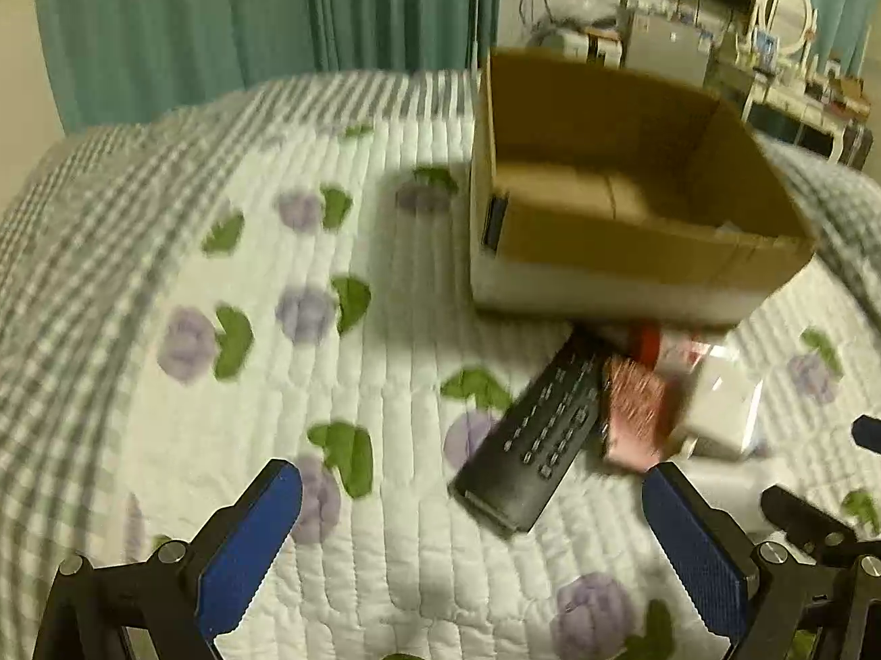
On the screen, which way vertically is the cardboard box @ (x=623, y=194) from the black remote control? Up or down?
Up.
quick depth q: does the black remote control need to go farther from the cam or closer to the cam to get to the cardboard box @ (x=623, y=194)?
Farther.
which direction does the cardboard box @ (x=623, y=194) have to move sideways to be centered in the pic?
Left.
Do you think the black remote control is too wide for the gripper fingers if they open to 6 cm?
No.
